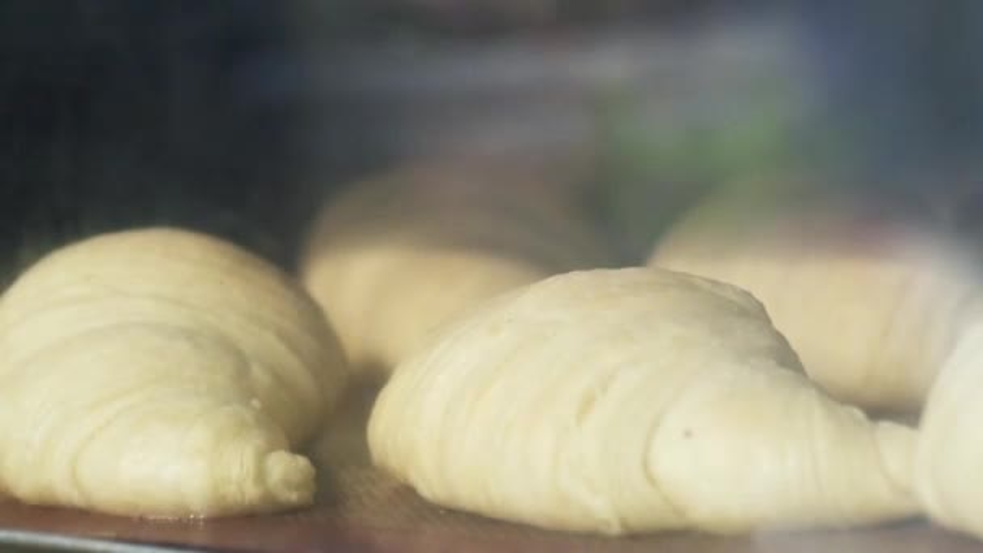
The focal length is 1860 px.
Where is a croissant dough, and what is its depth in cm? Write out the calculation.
Pixel: (631, 414)
Endpoints: (383, 390), (912, 448)
Span in the image = √((912 - 383)² + (448 - 390)²) = 532 px
True span ≈ 11.5 cm
Depth = focal length · true span / span in the image = 1860 · 11.5 / 532 = 40.2 cm
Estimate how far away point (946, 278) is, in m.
0.44
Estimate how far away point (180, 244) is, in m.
0.50
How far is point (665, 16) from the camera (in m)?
0.52
